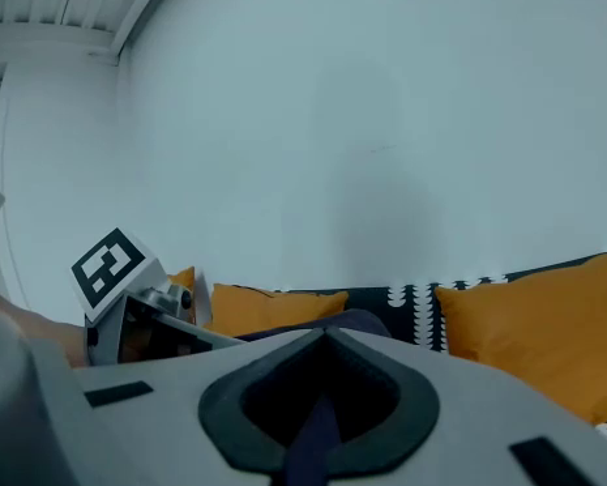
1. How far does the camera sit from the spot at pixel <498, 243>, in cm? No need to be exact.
Looks like 36 cm.
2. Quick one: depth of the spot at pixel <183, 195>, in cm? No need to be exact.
Close to 89 cm.
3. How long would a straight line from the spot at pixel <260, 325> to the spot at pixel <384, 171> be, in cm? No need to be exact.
Straight line: 51 cm.
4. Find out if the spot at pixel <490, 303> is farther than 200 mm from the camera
yes
